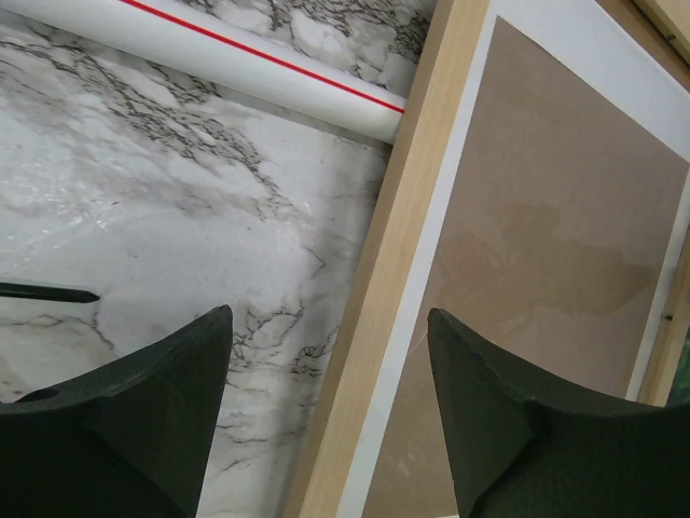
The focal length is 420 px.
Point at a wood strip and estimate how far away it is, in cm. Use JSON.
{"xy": [458, 18], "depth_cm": 21.7}
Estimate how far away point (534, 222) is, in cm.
27.5
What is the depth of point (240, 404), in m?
0.209
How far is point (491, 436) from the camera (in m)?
0.084
